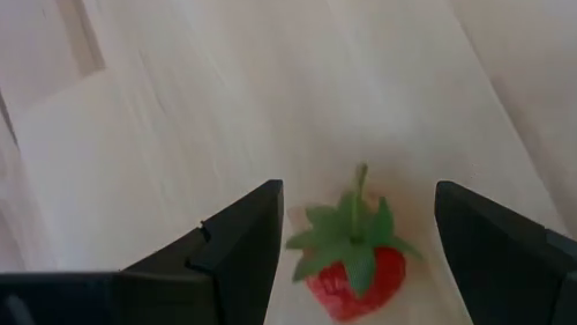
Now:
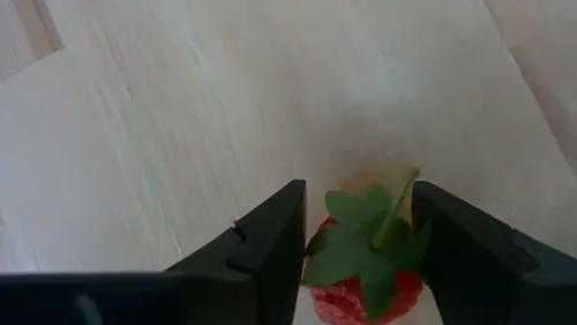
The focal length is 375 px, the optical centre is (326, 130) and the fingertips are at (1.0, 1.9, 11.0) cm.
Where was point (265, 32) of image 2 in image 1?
[280, 59]
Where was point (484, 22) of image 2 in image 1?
[467, 57]
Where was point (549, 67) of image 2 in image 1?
[524, 97]
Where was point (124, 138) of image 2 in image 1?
[153, 147]
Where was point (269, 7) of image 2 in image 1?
[284, 37]
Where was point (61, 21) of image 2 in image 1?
[105, 44]
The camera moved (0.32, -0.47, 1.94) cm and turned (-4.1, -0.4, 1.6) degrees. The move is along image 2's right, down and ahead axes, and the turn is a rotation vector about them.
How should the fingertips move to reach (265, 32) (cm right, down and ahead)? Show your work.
Same point in image 1: (280, 59)
Lens distortion: small
With the camera's turn undone = (280, 59) rotated by (4.1, 0.4, -1.6) degrees = (280, 32)
Shift in x = 280 - 265 = 15 px
Pixels from centre = 280 - 326 = -46 px
Depth = (focal length × move right - pixels from centre × move ahead) / shift = (375 × 0.32 - (-46) × 1.94) / 15 = (120 - (-89.24)) / 15 = 209.24 / 15 = 13.9 cm
Right of the camera = (x - centre x) × depth / focal length = (265 - 326) × 13.9 / 375 = -2.3 cm
Down from the camera = (y - centre y) × depth / focal length = (32 - 130) × 13.9 / 375 = -3.6 cm
Offset = (right, down, depth) - fingertips = (-2.3, -3.6, 13.9) - (1.0, 1.9, 11.0) = (-3.3, -5.5, 2.9) cm
Would the fingertips close on that exact spot? no
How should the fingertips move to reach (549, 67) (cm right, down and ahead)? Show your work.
Same point in image 1: (524, 97)
Lens distortion: small
With the camera's turn undone = (524, 97) rotated by (4.1, 0.4, -1.6) degrees = (528, 64)
Shift in x = 528 - 549 = -21 px
Pixels from centre = 528 - 326 = 202 px
Depth = (focal length × move right - pixels from centre × move ahead) / shift = (375 × 0.32 - 202 × 1.94) / (-21) = (120 - 391.88) / (-21) = -271.88 / (-21) = 12.9 cm
Right of the camera = (x - centre x) × depth / focal length = (549 - 326) × 12.9 / 375 = 7.7 cm
Down from the camera = (y - centre y) × depth / focal length = (67 - 130) × 12.9 / 375 = -2.2 cm
Offset = (right, down, depth) - fingertips = (7.7, -2.2, 12.9) - (1.0, 1.9, 11.0) = (6.7, -4.1, 1.9) cm
Would the fingertips close on that exact spot? no
